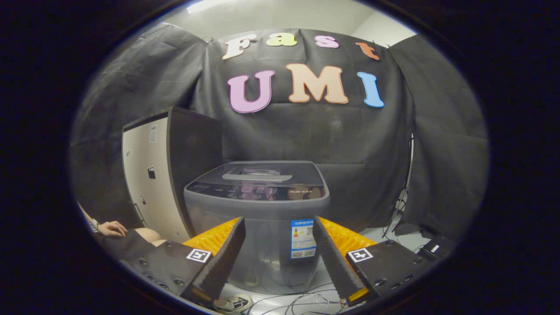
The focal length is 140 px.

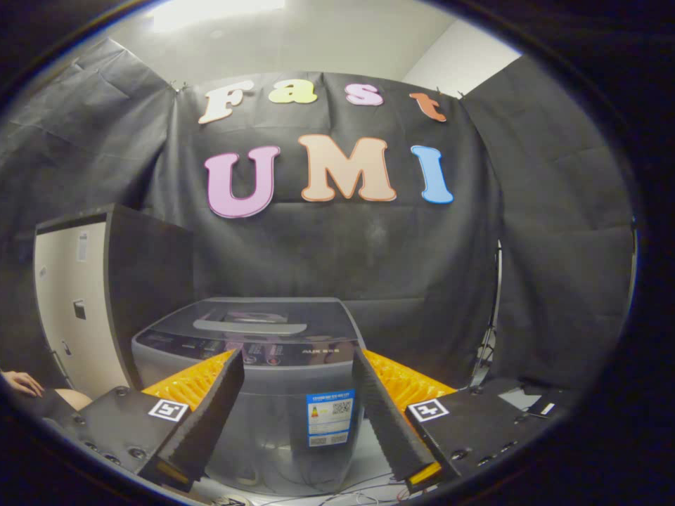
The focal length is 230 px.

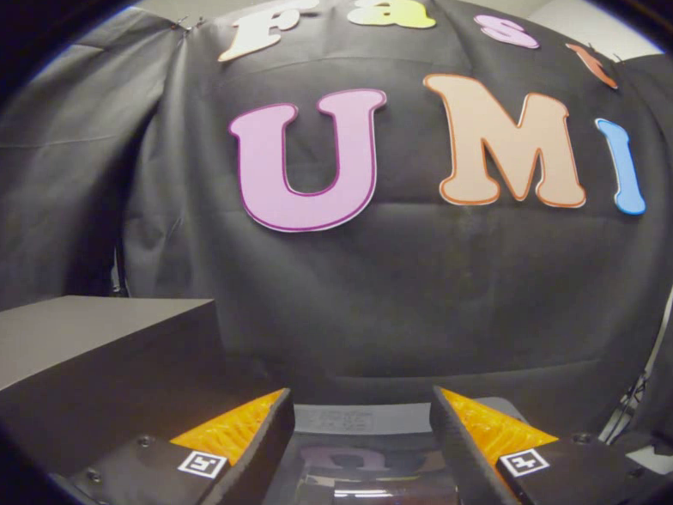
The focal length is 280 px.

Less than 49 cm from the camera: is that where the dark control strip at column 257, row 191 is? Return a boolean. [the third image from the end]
true

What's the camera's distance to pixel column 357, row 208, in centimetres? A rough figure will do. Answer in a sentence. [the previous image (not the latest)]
The distance between the lens and pixel column 357, row 208 is 77 cm.

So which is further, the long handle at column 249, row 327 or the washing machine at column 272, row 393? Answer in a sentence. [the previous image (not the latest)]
From the camera's viewpoint, the farther of the long handle at column 249, row 327 and the washing machine at column 272, row 393 is the long handle.

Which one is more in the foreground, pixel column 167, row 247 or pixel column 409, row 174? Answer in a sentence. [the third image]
Of pixel column 167, row 247 and pixel column 409, row 174, nearest the camera position is pixel column 409, row 174.

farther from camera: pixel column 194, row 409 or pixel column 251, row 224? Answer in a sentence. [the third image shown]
Looking at pixel column 194, row 409 and pixel column 251, row 224, the one further back is pixel column 251, row 224.

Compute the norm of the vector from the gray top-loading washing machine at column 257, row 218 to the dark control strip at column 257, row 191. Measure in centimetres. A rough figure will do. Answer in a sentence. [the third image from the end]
As the crow flies, the gray top-loading washing machine at column 257, row 218 to the dark control strip at column 257, row 191 is 7 cm.

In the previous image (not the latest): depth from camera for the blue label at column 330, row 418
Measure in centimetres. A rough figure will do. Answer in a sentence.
The blue label at column 330, row 418 appears at a camera distance of 21 cm.

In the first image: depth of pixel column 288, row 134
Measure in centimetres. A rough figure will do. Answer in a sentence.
From the lens, pixel column 288, row 134 is about 74 cm away.

